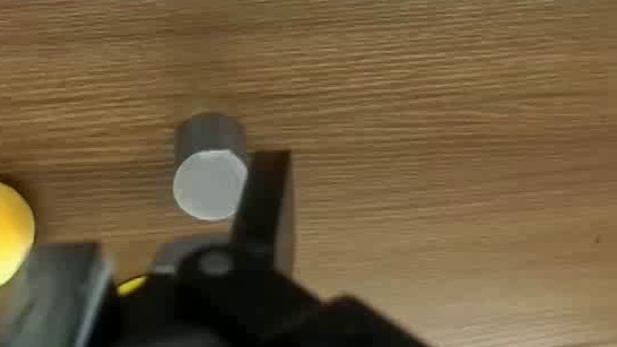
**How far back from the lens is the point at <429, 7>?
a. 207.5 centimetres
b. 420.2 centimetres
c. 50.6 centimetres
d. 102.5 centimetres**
c. 50.6 centimetres

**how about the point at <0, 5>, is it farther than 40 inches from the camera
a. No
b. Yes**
a. No

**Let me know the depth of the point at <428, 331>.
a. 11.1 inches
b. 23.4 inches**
b. 23.4 inches

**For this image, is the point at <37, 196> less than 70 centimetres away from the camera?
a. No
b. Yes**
b. Yes

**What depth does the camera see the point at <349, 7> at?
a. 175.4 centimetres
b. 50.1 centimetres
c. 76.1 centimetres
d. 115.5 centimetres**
b. 50.1 centimetres

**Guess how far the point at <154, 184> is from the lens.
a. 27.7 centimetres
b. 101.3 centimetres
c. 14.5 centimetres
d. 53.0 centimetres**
d. 53.0 centimetres

